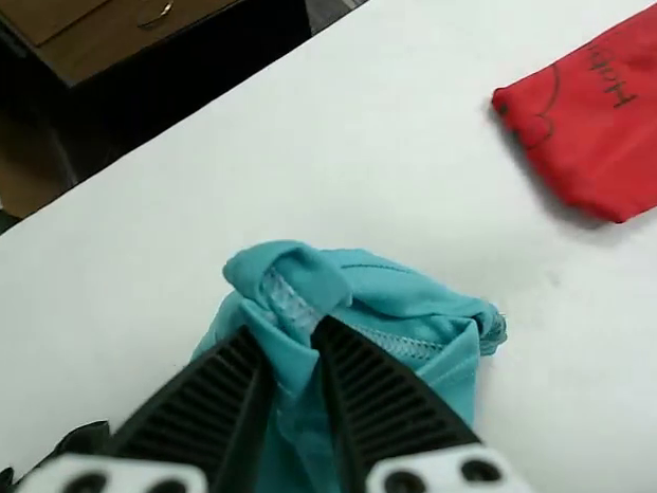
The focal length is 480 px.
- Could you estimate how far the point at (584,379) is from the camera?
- 32.2 centimeters.
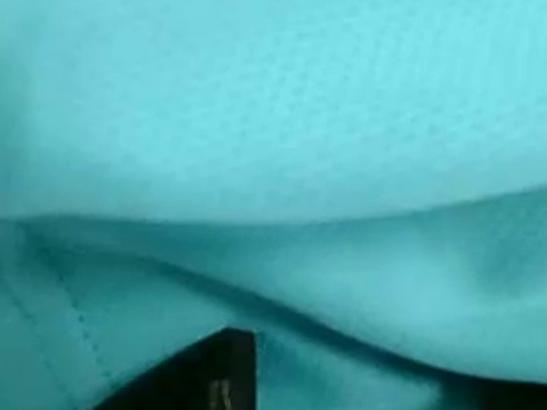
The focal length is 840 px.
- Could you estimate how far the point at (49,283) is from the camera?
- 12.6 centimeters.
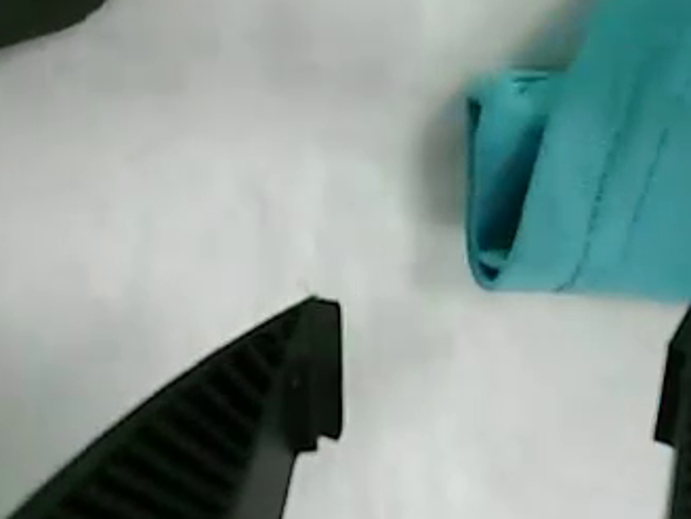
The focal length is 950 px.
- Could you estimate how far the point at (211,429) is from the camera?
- 10.6 centimeters.
